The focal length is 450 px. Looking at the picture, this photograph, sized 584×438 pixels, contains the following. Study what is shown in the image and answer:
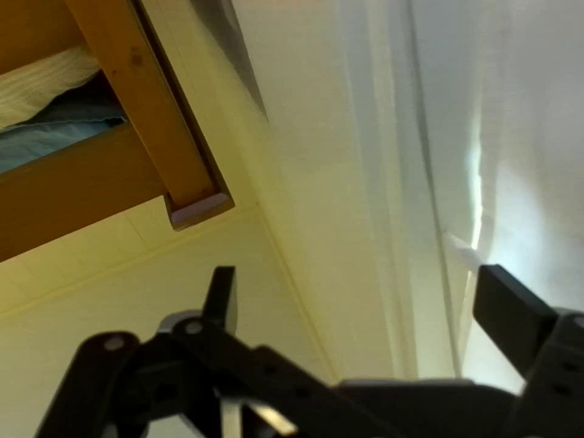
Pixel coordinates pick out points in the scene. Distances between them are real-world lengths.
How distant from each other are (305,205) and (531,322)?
19.8cm

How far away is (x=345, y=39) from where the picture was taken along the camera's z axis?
0.15 metres

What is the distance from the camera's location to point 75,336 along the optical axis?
1574mm

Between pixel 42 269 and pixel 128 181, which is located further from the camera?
pixel 42 269

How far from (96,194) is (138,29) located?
0.508 ft

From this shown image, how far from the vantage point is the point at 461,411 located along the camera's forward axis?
88 millimetres

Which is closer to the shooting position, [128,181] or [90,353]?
[90,353]

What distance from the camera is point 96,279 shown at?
1728 millimetres

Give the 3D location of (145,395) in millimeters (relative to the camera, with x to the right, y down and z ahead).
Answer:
(-37, 44, 110)

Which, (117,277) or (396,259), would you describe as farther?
(117,277)

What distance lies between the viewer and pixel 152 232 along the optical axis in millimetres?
1702

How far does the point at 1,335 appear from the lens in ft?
5.33

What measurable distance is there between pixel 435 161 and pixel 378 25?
5.0 centimetres

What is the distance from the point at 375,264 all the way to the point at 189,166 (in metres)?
0.24

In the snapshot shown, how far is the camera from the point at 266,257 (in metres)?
1.66

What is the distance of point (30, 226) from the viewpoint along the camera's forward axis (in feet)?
1.31

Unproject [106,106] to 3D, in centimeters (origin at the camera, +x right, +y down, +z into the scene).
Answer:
(-21.3, -12.9, 50.5)
